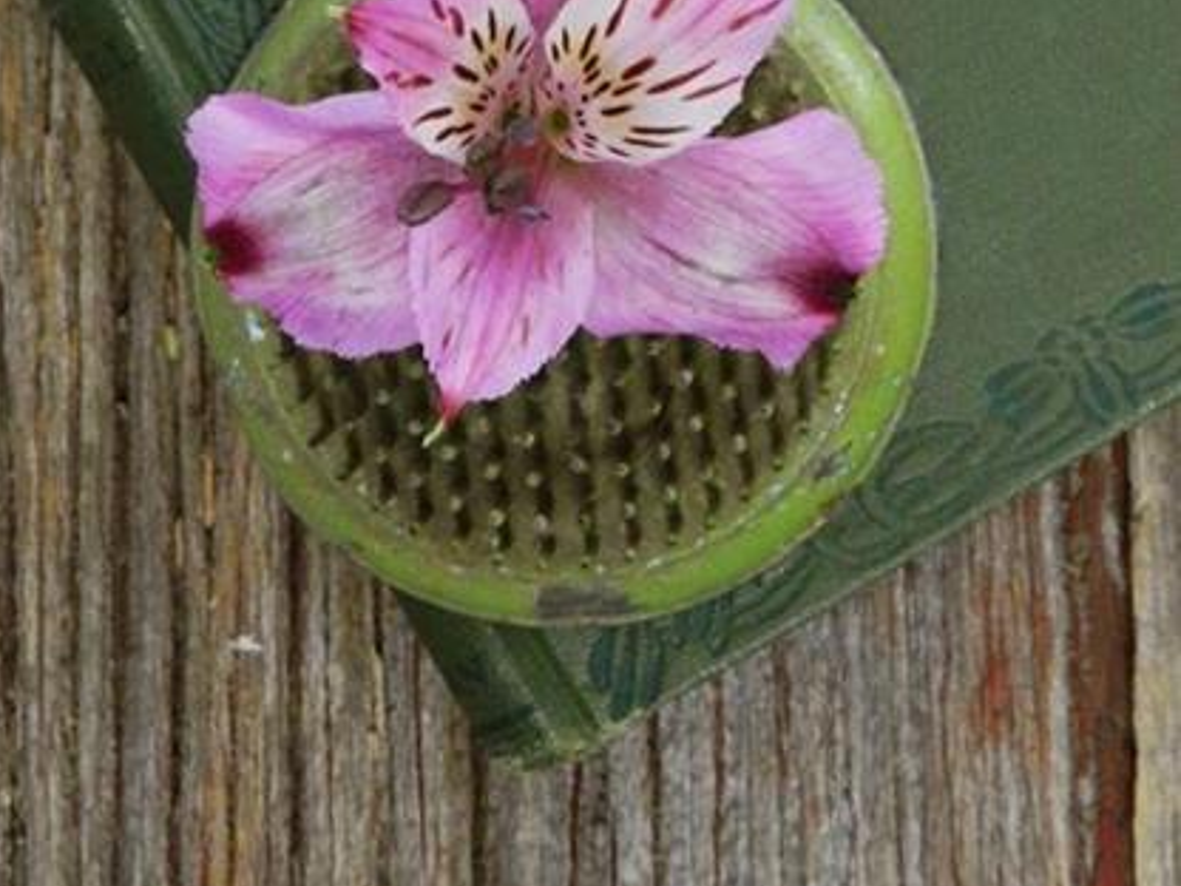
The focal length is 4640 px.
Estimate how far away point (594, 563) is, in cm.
45.8
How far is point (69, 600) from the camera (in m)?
0.54
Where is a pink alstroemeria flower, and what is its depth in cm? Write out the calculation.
Pixel: (537, 123)
Opposite edges: (191, 129), (844, 123)
Size in pixels = sqrt((844 - 191)^2 + (129 - 123)^2) = 653 px
Real size ≈ 5.8 cm
Distance = focal length * real size / size in pixels = 4640 * 5.8 / 653 = 41.2 cm
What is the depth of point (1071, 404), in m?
0.51
